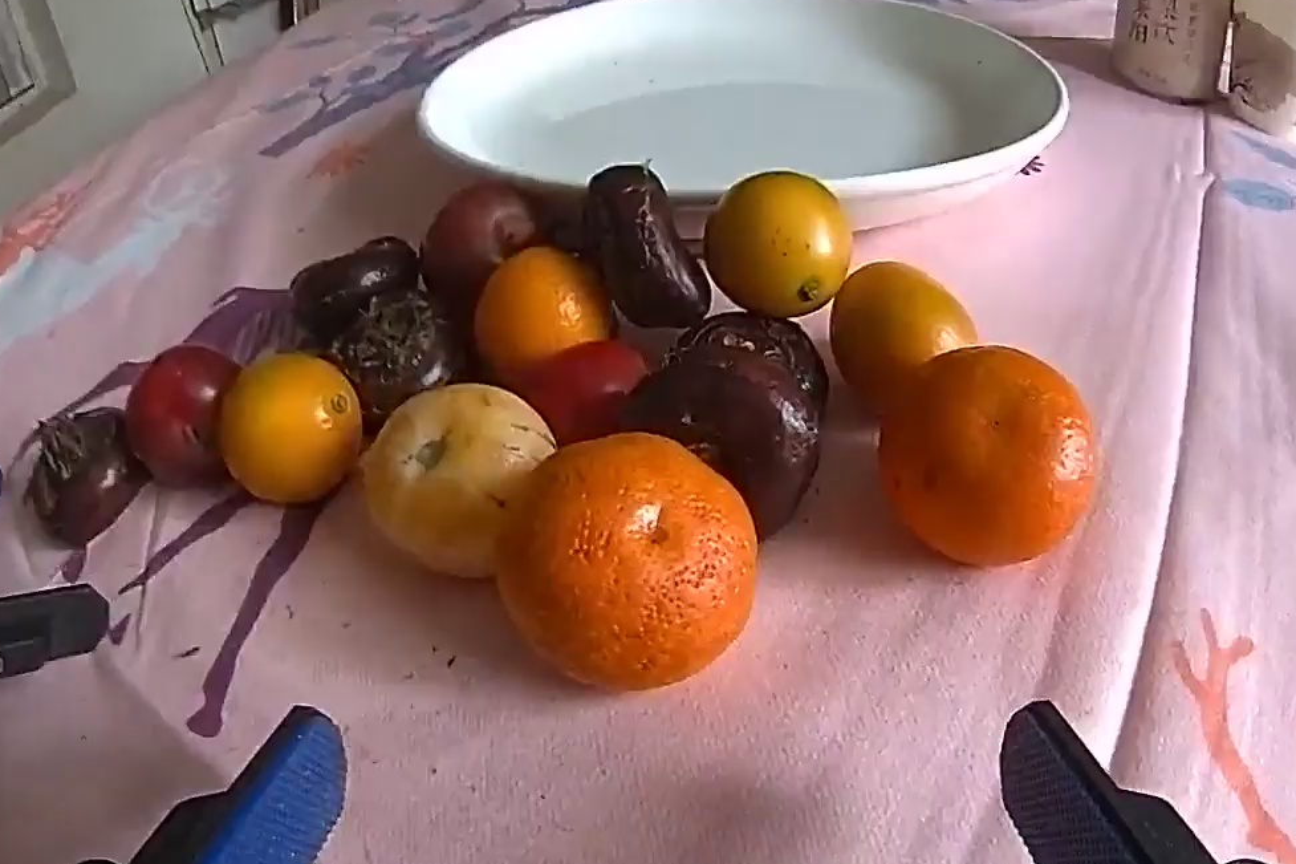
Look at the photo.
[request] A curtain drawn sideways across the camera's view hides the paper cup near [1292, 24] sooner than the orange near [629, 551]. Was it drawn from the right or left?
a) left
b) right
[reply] b)
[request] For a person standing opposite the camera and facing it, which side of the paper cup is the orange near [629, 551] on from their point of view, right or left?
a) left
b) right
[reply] b)
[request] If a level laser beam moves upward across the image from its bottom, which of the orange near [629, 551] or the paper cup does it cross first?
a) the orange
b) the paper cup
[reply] a)
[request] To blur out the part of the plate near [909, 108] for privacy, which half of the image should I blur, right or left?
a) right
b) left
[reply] a)
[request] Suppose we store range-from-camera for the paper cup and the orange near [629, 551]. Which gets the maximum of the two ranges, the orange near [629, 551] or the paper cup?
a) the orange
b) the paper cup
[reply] b)
